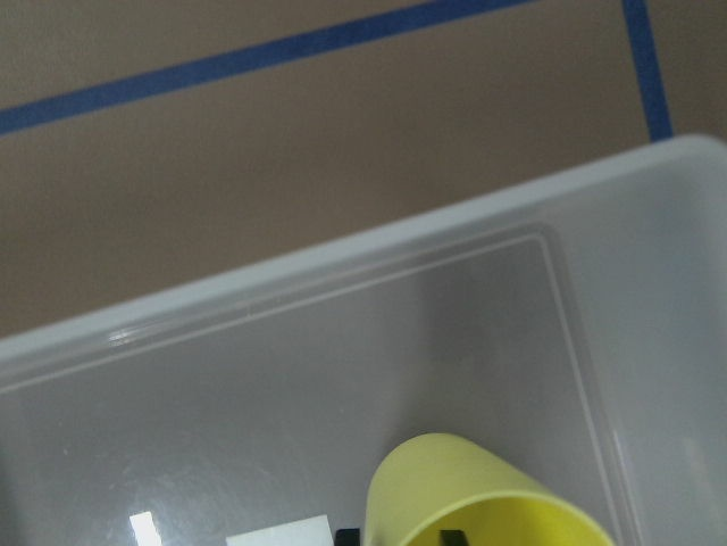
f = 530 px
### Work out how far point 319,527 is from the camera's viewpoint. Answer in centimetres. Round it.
Around 23 cm.

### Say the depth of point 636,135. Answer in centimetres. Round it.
It's about 22 cm away.

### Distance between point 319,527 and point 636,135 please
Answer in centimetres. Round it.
Looks like 21 cm.

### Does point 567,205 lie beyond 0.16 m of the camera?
yep

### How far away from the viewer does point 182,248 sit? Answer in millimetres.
It's 225 mm away.

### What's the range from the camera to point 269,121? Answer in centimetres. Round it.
The depth is 22 cm.

